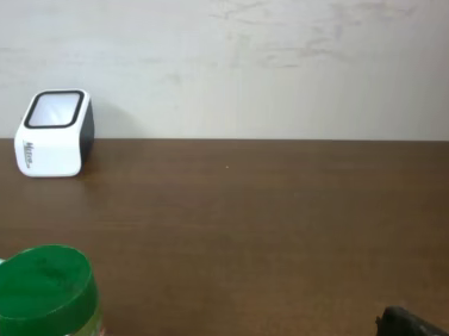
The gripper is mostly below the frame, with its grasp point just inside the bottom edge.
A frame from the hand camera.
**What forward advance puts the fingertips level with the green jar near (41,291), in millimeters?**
Approx. 109 millimeters.

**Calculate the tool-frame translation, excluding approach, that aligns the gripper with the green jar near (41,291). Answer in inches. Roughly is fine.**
Left 3 inches / down 3 inches.

